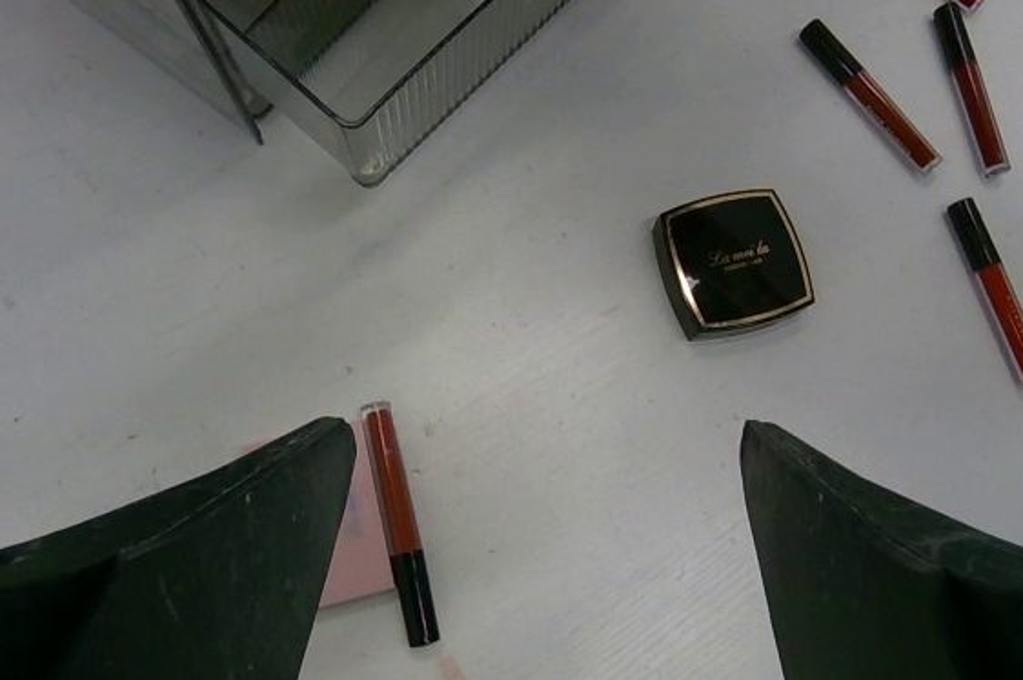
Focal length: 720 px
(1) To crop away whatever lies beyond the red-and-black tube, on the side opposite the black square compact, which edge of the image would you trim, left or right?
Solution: Left
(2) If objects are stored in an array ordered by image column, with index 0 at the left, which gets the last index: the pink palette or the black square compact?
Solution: The black square compact
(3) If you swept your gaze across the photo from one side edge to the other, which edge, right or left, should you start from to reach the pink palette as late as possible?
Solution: Right
